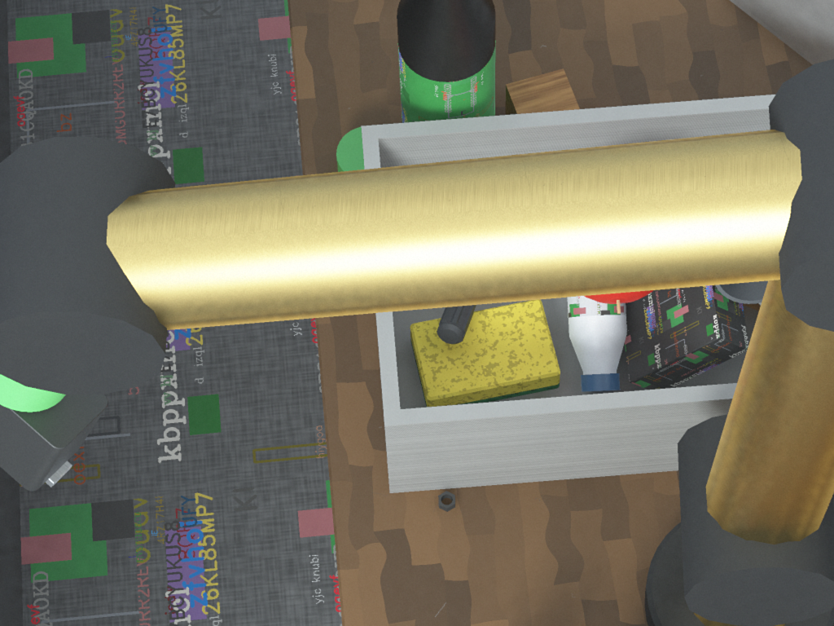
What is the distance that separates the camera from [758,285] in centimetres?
199.7

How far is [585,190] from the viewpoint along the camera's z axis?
144.9 centimetres

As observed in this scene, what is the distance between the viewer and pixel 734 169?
1429 mm

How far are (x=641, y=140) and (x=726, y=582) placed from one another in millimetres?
433

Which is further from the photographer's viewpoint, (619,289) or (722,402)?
(722,402)

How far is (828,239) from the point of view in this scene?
4.538 ft

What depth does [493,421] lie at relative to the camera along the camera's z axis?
6.335 feet

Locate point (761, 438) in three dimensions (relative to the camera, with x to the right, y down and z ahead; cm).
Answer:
(21.6, 7.9, 164.9)

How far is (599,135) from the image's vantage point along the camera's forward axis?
206.3 cm

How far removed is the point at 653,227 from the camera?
1436 mm

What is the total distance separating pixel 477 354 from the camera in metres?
2.053

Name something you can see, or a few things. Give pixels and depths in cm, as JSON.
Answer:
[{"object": "sponge", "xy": [487, 357], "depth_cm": 205.1}]

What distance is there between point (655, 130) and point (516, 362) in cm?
21.3

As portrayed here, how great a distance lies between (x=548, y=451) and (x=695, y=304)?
161mm

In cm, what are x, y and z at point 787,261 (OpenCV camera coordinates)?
(19.9, -2.8, 141.3)

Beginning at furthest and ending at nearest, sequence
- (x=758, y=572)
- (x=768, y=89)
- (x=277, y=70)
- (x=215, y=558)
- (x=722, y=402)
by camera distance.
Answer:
(x=277, y=70)
(x=215, y=558)
(x=768, y=89)
(x=722, y=402)
(x=758, y=572)

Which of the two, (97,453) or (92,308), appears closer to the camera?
(92,308)

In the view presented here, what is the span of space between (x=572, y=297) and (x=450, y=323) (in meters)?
0.097
